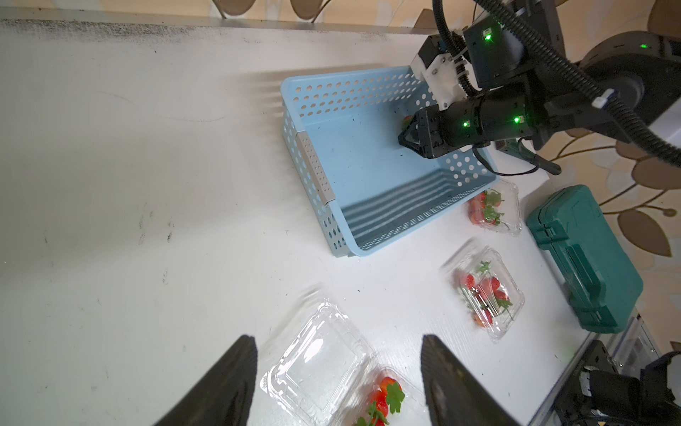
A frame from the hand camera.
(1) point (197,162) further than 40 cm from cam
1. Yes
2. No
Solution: 2.
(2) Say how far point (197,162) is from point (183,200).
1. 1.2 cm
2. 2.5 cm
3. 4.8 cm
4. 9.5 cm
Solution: 3.
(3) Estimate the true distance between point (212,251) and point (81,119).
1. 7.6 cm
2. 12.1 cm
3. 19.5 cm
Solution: 3.
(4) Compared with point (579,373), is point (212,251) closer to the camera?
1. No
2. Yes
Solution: 2.
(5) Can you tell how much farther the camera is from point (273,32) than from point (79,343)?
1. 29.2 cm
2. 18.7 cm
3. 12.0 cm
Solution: 2.
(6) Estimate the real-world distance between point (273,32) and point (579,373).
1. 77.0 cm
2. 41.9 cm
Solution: 1.
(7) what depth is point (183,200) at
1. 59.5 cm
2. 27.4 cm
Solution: 2.
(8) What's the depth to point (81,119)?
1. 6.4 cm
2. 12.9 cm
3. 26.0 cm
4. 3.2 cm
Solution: 3.
